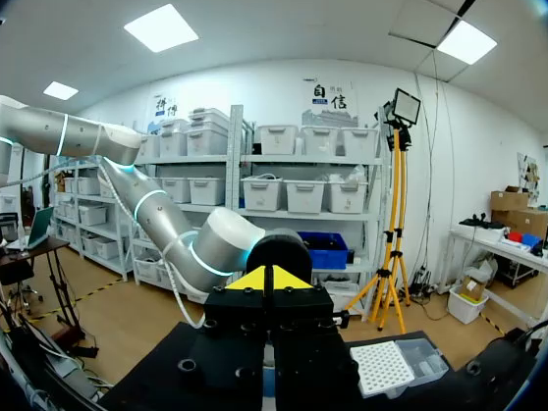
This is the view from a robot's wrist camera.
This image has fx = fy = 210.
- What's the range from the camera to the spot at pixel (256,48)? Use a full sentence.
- The spot at pixel (256,48) has a depth from the camera of 175 cm.
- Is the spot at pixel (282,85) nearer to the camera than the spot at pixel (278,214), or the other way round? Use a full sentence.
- Between the spot at pixel (278,214) and the spot at pixel (282,85), the one more in the foreground is the spot at pixel (278,214).
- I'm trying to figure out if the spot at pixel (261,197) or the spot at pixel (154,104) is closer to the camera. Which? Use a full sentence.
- Of the spot at pixel (261,197) and the spot at pixel (154,104), the shallower in depth is the spot at pixel (261,197).
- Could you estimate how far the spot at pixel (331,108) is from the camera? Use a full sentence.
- From the viewpoint of this photo, the spot at pixel (331,108) is 193 cm away.
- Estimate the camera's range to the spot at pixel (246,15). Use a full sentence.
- The distance between the lens and the spot at pixel (246,15) is 121 cm.
